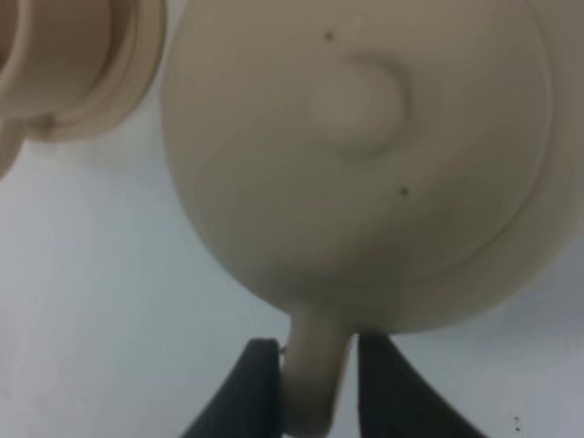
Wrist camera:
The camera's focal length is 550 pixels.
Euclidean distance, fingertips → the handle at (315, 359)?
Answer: 3 mm
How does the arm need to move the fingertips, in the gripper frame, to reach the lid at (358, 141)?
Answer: 10 mm right / 45 mm up / 16 mm forward
